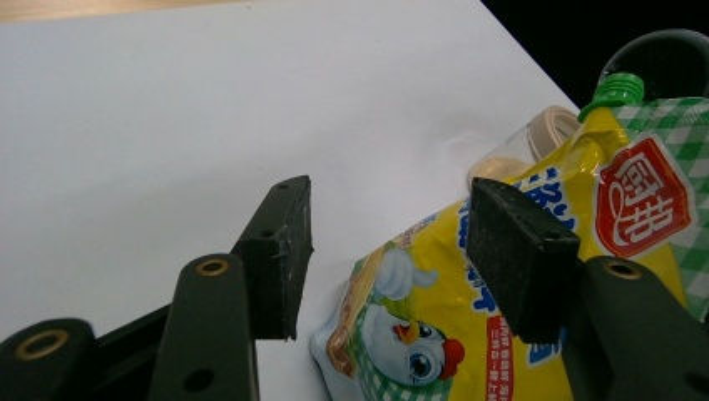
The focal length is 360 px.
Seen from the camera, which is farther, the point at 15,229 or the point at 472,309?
the point at 15,229

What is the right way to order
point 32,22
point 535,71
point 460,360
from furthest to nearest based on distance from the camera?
point 535,71 → point 32,22 → point 460,360

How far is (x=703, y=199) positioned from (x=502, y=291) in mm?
65

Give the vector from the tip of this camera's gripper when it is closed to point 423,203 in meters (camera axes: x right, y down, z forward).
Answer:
(0.051, 0.000, 0.209)

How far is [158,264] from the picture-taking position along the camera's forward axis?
203 mm

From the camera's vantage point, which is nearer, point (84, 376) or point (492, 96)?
point (84, 376)

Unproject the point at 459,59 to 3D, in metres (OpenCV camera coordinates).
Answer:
(0.135, -0.183, 0.467)

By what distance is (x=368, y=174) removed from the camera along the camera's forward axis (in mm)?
308

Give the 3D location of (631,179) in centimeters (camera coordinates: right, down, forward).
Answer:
(9.3, -0.7, 12.0)

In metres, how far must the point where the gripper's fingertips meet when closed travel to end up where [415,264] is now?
0.069

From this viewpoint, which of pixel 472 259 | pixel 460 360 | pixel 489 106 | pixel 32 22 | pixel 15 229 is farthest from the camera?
pixel 489 106

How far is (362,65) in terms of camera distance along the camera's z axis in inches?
14.67

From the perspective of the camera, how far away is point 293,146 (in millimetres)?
286

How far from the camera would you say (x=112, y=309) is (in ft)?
0.604

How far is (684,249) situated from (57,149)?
287mm

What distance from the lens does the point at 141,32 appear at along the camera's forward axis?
0.272 metres

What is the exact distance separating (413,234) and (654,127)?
4.11 inches

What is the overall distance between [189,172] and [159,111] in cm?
5.2

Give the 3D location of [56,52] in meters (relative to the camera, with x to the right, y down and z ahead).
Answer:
(-0.195, -0.097, 0.235)

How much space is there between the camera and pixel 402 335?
6.42 inches

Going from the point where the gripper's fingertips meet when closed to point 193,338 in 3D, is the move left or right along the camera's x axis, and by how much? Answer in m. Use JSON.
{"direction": "left", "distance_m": 0.034}

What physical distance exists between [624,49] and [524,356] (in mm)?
302

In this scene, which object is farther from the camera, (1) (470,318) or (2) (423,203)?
(2) (423,203)

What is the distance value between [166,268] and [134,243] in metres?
0.023

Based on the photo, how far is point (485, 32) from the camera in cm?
53.9

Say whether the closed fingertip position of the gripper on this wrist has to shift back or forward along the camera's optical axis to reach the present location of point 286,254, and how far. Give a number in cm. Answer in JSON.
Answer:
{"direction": "back", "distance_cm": 3.1}

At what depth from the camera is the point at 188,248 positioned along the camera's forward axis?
0.705 feet
